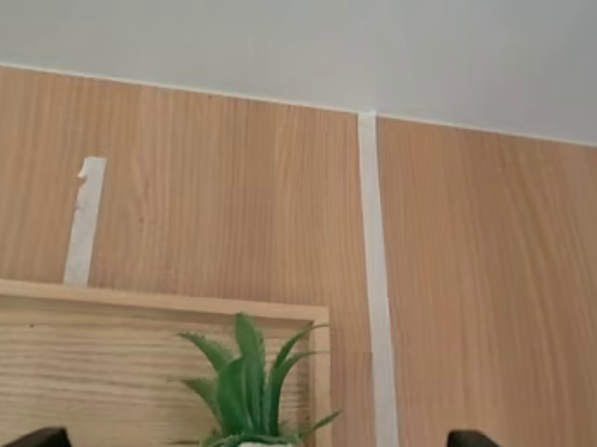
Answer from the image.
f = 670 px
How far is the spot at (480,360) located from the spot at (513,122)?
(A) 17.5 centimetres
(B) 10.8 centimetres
(A)
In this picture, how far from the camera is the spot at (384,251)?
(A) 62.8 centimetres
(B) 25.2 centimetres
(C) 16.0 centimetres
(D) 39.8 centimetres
(D)
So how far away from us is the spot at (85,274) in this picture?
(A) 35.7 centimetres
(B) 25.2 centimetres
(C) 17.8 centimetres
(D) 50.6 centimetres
(A)
